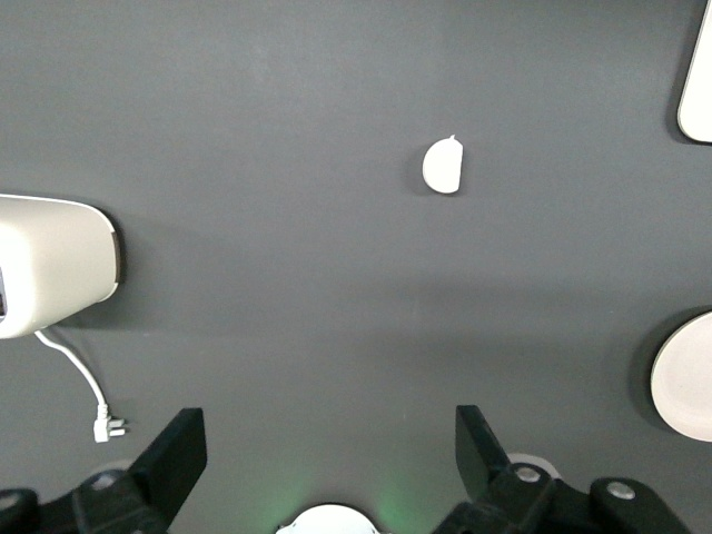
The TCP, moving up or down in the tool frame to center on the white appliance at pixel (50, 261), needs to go 4.7 cm up.
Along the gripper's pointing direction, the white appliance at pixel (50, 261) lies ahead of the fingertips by 28.8 cm.
